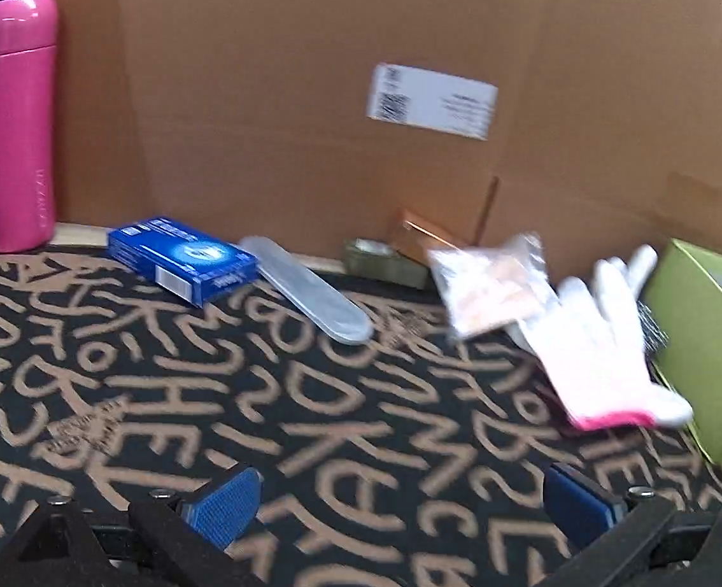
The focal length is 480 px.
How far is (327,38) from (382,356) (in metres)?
0.201

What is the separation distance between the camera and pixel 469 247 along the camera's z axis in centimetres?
34.7

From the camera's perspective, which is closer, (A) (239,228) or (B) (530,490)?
(B) (530,490)

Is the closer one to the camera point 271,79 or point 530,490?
point 530,490

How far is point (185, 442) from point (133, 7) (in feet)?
0.906

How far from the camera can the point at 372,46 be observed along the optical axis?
0.889ft

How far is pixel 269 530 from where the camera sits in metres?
0.167

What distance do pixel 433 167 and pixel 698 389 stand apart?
240 mm

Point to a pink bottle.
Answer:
[18, 120]

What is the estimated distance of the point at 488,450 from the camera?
220 millimetres

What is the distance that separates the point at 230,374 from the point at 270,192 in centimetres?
14.8

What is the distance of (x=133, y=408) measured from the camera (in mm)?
203

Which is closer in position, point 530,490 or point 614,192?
point 530,490

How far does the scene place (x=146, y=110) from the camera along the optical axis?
0.293 meters

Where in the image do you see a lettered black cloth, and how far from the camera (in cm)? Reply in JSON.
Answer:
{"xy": [216, 381], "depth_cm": 22.8}

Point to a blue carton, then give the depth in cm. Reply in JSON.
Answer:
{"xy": [184, 258], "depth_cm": 28.1}

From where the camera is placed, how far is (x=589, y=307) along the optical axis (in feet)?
0.994

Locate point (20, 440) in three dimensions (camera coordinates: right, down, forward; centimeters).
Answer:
(-16.0, 6.0, 17.0)

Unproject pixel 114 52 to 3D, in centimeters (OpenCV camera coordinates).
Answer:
(-17.3, -17.2, 26.7)

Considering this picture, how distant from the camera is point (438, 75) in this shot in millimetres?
280
